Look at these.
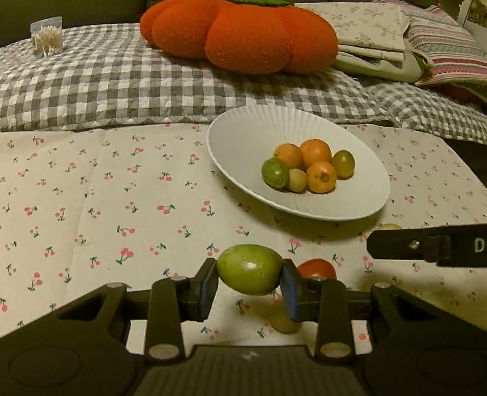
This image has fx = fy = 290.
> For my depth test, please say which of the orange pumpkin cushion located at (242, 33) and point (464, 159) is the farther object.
point (464, 159)
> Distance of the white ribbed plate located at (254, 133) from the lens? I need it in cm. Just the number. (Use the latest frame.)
36.4
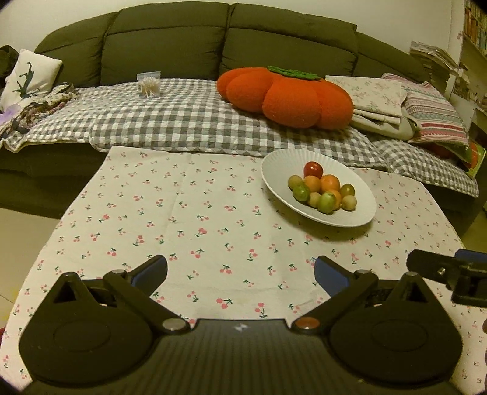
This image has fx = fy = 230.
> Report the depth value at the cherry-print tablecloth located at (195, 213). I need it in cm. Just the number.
34.1
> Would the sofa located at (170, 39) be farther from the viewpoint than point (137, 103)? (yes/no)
yes
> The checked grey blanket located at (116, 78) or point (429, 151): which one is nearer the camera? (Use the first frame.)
checked grey blanket located at (116, 78)
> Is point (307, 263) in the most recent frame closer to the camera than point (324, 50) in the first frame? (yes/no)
yes
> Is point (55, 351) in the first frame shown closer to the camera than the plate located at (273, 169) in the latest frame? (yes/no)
yes
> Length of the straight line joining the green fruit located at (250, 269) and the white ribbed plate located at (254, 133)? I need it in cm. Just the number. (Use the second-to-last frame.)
25.4
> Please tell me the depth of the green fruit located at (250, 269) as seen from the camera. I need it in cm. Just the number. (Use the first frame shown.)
13.8
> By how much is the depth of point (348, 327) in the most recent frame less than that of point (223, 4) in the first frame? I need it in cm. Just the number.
34.9
